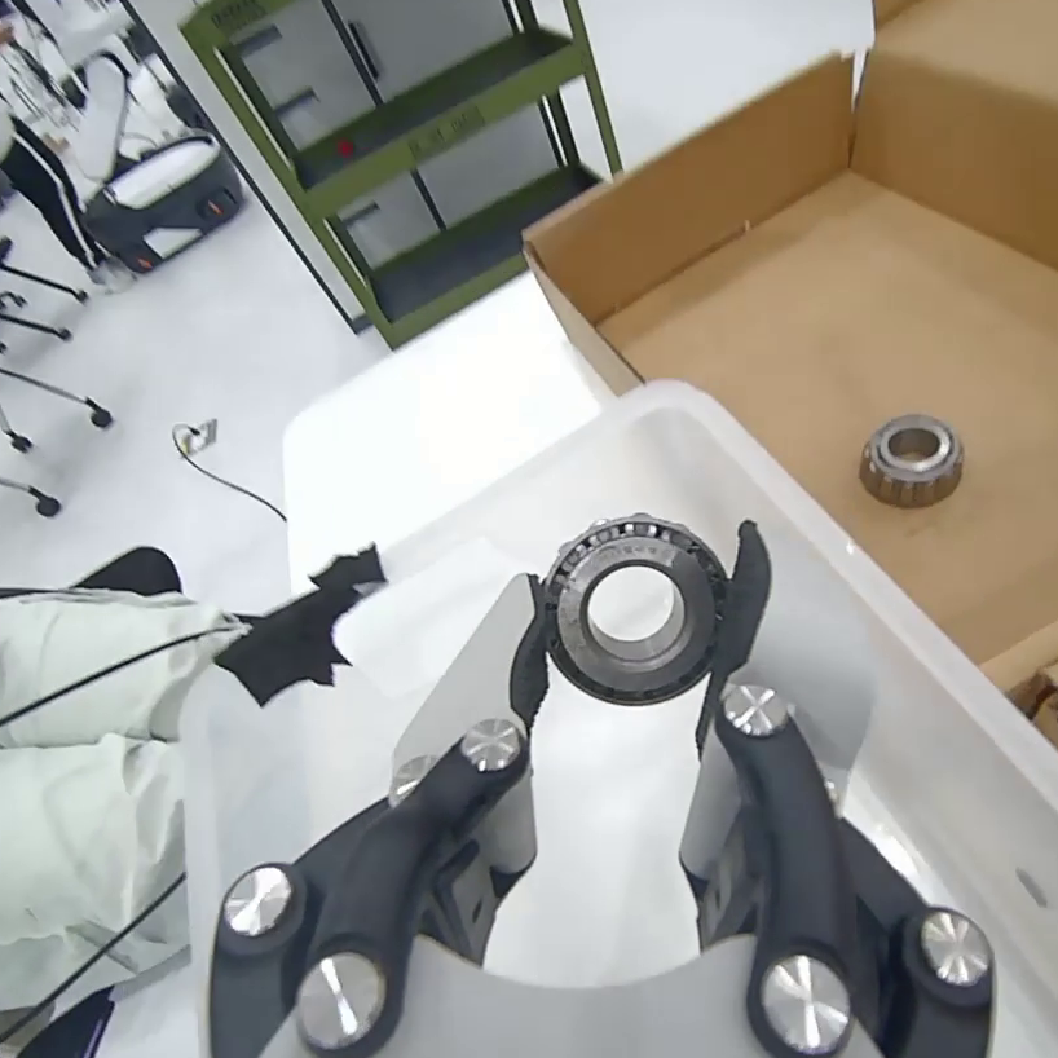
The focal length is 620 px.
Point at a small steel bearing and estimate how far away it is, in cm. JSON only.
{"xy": [912, 462], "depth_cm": 24.5}
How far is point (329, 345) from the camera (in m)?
1.65
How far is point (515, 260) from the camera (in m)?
1.33
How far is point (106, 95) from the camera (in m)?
2.11
